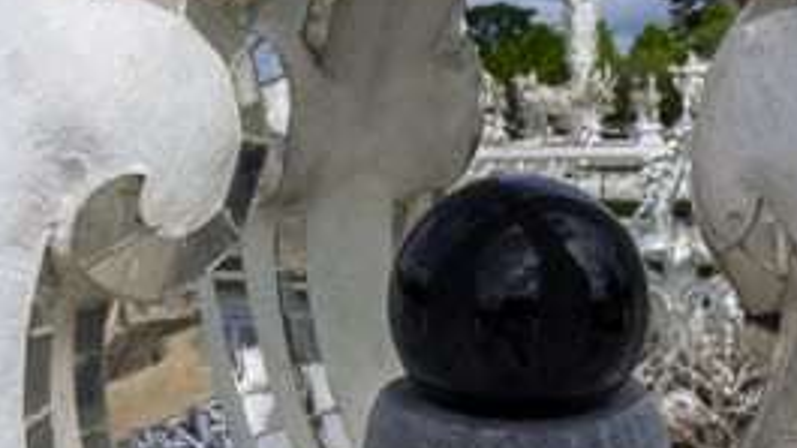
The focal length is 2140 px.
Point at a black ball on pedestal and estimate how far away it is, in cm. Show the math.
Location: (518, 299)
Edge pixels: (392, 293), (645, 308)
Size in pixels = sqrt((645 - 392)^2 + (308 - 293)^2) = 253 px
Real size: about 18.7 cm
Depth = focal length * real size / size in pixels = 2140 * 18.7 / 253 = 158.2 cm
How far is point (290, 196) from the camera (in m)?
1.861
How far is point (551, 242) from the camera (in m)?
1.571
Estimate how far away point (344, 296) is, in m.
1.927
